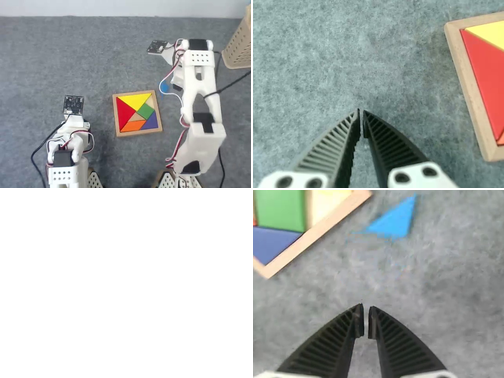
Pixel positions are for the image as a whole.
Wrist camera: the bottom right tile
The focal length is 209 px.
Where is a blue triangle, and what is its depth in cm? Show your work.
Pixel: (391, 222)
Edges: (387, 211), (404, 237)
Size in pixels = √((404 − 387)² + (237 − 211)²) = 31 px
Real size ≈ 2.6 cm
Depth = focal length × real size ÷ size in pixels = 209 × 2.6 ÷ 31 = 17.5 cm
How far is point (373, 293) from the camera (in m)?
0.204
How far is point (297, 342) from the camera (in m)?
0.230
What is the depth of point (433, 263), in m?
0.191
